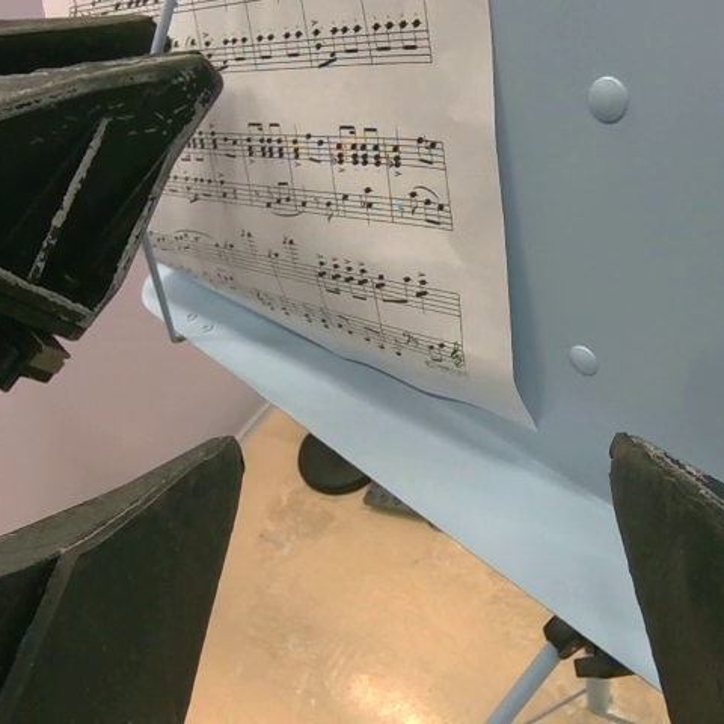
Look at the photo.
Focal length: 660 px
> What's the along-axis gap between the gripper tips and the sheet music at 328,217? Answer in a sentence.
Counting only the direction the gripper points, the sheet music at 328,217 is ahead of the jaw tips by 8.5 cm.
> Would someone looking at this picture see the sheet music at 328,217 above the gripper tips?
Yes.
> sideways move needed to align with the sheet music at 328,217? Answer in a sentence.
Measured left/right from the fingertips, the sheet music at 328,217 sits 2.7 cm to the left.
